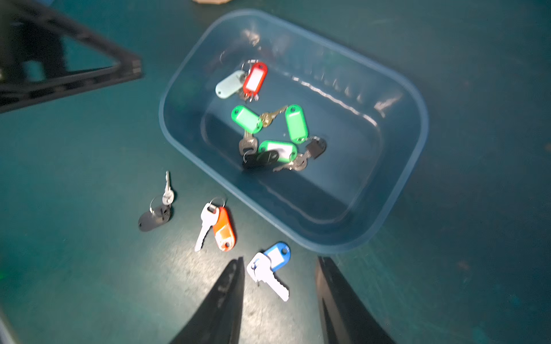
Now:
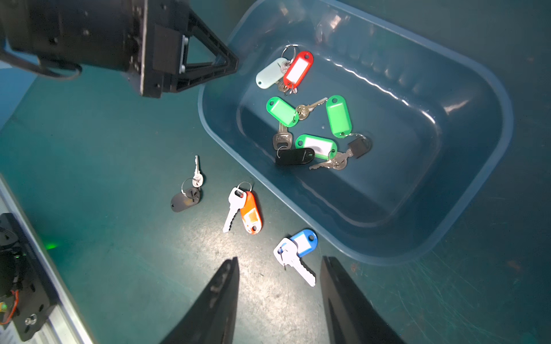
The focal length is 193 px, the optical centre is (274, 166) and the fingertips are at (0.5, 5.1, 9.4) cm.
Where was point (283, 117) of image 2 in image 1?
[247, 124]
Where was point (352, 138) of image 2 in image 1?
[309, 141]
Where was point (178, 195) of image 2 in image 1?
[146, 214]
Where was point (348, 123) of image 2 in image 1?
[305, 129]
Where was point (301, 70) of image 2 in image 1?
[258, 79]
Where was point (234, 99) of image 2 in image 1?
[199, 109]
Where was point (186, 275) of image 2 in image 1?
[154, 300]
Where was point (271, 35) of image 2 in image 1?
[232, 52]
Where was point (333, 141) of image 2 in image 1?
[293, 144]
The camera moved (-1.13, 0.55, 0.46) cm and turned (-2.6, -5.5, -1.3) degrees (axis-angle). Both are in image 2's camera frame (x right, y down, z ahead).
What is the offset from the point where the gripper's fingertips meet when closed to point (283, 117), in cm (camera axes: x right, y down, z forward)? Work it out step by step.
Match in image 1: (247, 124)
Lens distortion: small, but non-square pixels can throw off triangulation
Depth ≈ 24.0 cm
Right of the camera ≈ 1.1 cm
Down from the camera ≈ -5.6 cm
Offset = (right, down, depth) - fingertips = (1.1, -5.6, 24.0) - (0.5, 5.1, 9.4) = (0.6, -10.7, 14.6) cm
Between the fingers? no
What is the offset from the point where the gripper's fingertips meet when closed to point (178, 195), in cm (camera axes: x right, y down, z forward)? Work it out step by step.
Match in image 1: (146, 214)
Lens distortion: small
Without the rotation = (146, 214) rotated by (2.6, 5.5, 1.3) degrees = (171, 200)
Disparity in x = 171 - 178 = -7 px, too small to triangulate
Depth ≈ 26.8 cm
Right of the camera ≈ -13.3 cm
Down from the camera ≈ 3.8 cm
Offset = (right, down, depth) - fingertips = (-13.3, 3.8, 26.8) - (0.5, 5.1, 9.4) = (-13.8, -1.3, 17.4) cm
Between the fingers? no
